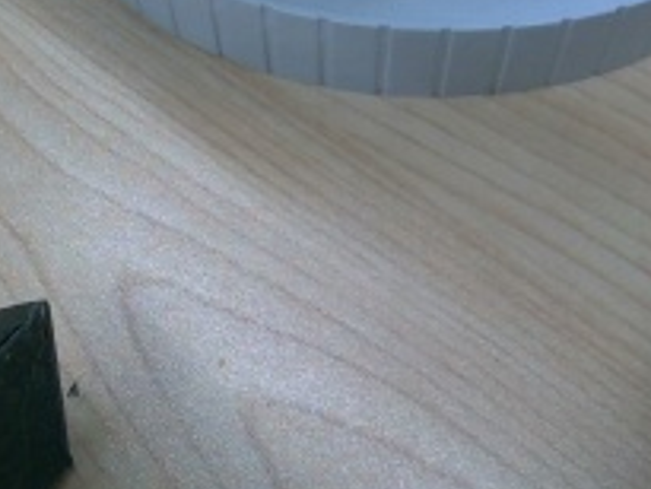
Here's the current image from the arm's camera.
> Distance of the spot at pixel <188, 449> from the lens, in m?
0.093 m
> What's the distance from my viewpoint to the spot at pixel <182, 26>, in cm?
13.0 cm
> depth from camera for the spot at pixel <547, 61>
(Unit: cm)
11.9 cm
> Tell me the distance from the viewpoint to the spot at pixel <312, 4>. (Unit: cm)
11.6 cm
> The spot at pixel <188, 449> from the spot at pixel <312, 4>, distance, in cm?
7.3 cm
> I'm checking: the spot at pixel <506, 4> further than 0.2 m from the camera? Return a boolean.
false
